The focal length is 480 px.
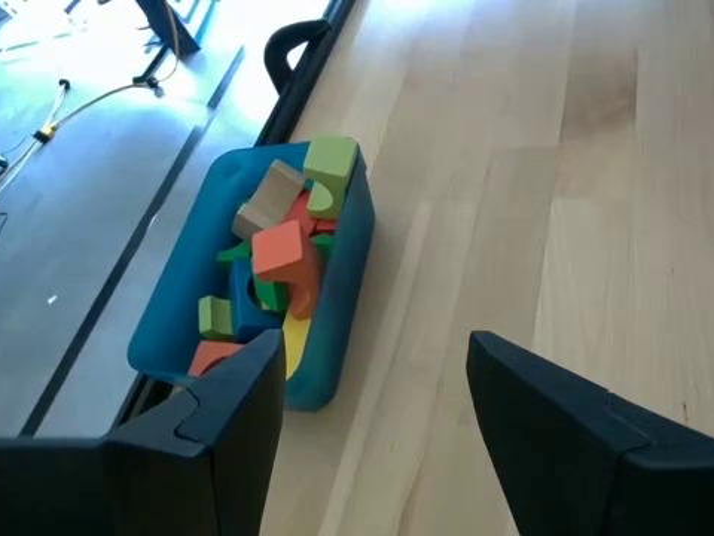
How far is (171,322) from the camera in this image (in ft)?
1.075

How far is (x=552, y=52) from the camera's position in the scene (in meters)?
0.421

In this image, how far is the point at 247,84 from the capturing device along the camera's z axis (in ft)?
7.534

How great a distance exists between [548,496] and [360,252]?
0.278 meters

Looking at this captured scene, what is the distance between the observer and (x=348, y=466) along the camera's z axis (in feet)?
0.937

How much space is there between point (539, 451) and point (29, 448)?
0.232ft

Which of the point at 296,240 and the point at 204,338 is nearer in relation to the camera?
the point at 296,240

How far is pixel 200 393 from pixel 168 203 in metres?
2.081

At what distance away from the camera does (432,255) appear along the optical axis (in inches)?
13.70

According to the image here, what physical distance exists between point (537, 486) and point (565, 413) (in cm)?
1.6

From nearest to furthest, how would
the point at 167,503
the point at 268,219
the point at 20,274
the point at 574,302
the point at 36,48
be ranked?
the point at 167,503 < the point at 574,302 < the point at 268,219 < the point at 20,274 < the point at 36,48

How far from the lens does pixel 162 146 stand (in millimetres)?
2230

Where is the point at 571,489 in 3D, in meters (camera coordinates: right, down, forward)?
(0.030, 0.031, 0.069)

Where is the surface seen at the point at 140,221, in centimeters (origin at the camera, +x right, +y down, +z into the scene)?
(-91.4, -19.8, 196.6)

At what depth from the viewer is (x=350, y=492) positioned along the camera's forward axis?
0.277m

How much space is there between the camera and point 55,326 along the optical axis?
70.13 inches

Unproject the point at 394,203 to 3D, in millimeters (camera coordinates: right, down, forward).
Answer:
(29, -51, 385)

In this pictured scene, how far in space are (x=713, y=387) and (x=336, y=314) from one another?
7.95 inches

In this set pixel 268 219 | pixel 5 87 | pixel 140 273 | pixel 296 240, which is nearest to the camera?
pixel 296 240

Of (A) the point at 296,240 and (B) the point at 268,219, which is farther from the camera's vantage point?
(B) the point at 268,219

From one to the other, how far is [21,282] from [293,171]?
7.164 ft

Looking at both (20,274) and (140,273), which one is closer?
(140,273)

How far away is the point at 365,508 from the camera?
0.887 feet
